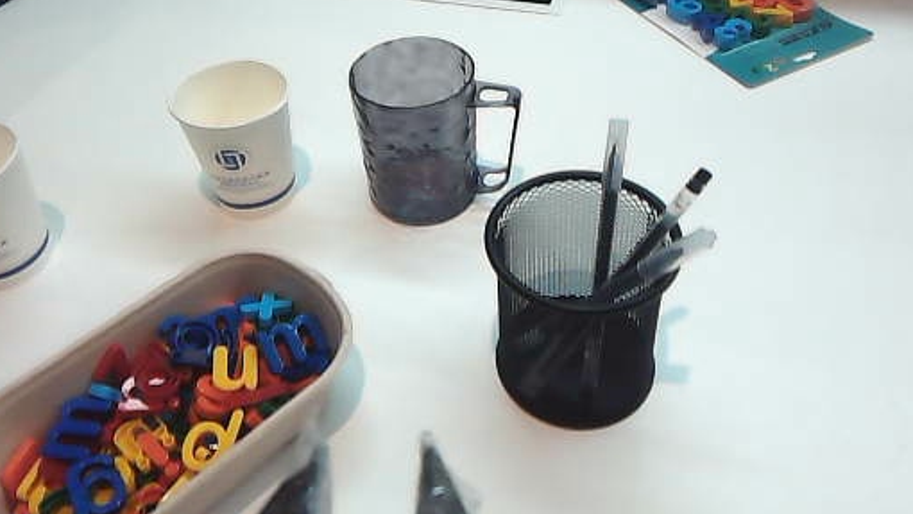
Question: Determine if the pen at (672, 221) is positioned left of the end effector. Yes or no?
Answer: No

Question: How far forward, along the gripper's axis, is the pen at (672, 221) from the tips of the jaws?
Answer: Around 9.4 inches to go.

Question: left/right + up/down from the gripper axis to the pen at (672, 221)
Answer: Move 4.2 inches to the right and 5.7 inches down.

